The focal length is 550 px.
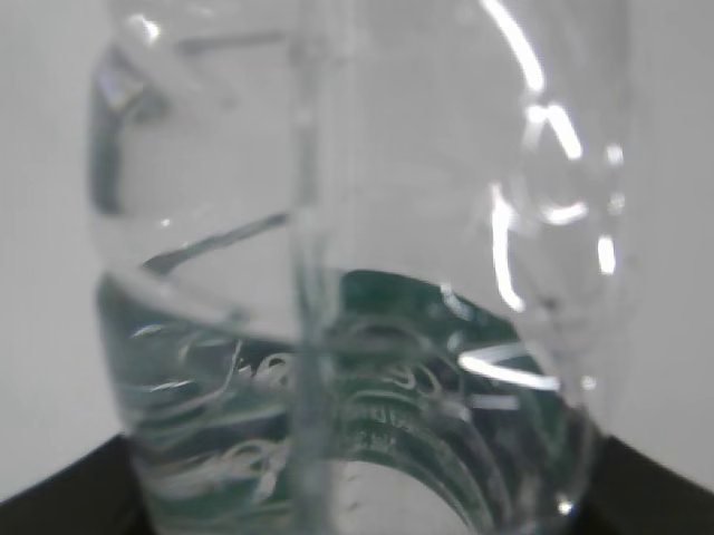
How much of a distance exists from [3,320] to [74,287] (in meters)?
0.047

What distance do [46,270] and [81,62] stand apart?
0.389 ft

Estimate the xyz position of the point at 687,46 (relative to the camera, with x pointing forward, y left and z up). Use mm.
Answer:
(276, -164, 100)

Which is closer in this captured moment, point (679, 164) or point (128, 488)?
point (128, 488)

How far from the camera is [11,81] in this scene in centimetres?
31.5

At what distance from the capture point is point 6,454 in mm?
313

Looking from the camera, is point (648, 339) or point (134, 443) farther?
point (648, 339)

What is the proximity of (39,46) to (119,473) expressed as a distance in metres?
0.320

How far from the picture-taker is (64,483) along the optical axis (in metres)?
0.069

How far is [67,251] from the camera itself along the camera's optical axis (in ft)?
1.022

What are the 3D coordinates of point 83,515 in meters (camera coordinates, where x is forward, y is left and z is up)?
(0.061, 0.030, -0.030)

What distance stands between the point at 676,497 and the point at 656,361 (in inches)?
9.25

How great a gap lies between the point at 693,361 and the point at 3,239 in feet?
1.219

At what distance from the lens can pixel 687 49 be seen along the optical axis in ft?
0.905

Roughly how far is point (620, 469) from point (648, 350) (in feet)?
0.753

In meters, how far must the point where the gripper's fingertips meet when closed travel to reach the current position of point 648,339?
0.211

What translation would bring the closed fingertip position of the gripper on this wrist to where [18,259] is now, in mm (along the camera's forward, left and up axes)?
(192, 192, 18)

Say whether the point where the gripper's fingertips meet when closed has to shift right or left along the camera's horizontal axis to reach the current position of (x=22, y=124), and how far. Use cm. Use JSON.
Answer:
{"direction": "left", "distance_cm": 19.0}

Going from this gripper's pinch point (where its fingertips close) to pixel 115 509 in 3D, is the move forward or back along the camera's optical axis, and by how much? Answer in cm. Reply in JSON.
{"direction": "back", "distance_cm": 5.9}

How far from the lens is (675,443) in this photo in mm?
266

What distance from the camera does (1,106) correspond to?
0.316m

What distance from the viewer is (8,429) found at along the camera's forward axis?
31.2cm

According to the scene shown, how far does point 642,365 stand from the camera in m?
0.274

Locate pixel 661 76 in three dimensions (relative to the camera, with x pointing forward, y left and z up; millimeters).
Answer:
(282, -154, 87)
